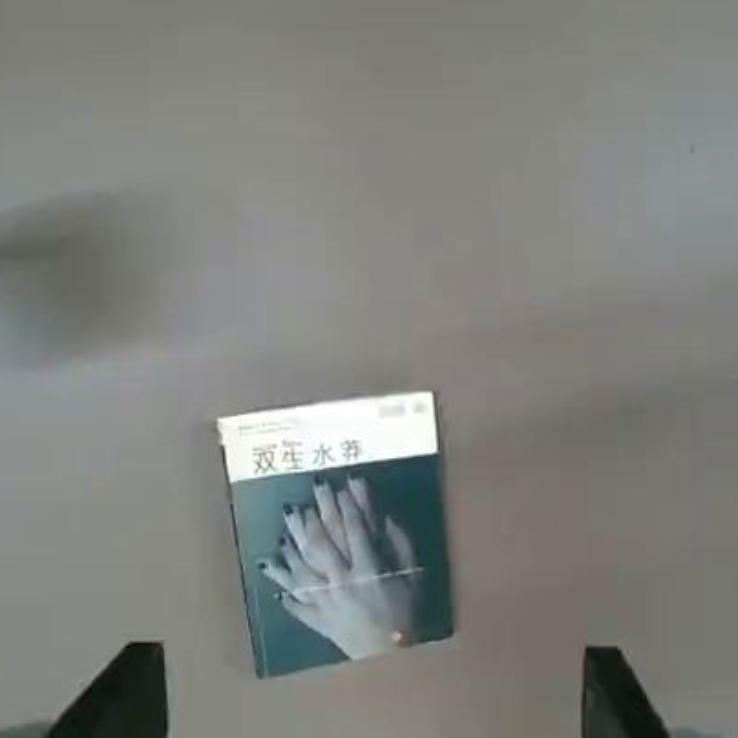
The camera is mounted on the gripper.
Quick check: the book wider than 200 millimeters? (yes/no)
No.
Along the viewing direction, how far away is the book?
About 557 millimeters.
